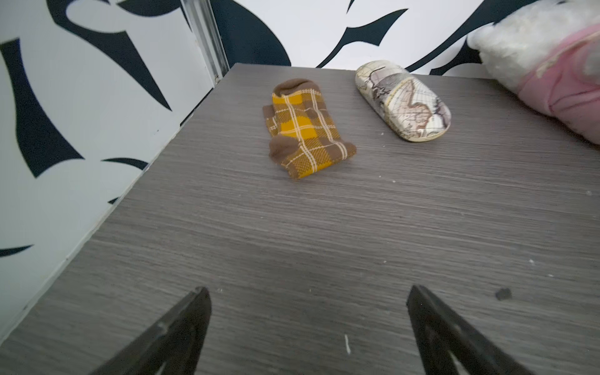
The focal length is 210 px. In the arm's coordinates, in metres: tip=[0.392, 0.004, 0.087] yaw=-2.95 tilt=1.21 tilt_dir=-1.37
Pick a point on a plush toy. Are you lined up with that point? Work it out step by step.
Plush toy: at (540, 48)
Where the gripper would land if lowered straight down: (308, 328)
Gap right in the image ≈ 0.271 m
Gap up in the image ≈ 0.238 m
Image right, in the arm's axes = (cos(yaw), sin(yaw)) = (cos(-2.95), sin(-2.95)) = (-0.982, -0.190)
Image up, in the arm's axes = (-sin(yaw), cos(yaw)) = (0.190, -0.982)
Move = gap right × image right + gap up × image up = 0.271 × (-0.982, -0.190) + 0.238 × (0.190, -0.982) = (-0.221, -0.285) m
Target = tip + move = (0.392, 0.004) + (-0.221, -0.285) = (0.171, -0.281) m
Length of the move = √((-0.221)² + (-0.285)²) = 0.361 m
Lined up (within 0.02 m)? 0.361 ≥ 0.02, so no
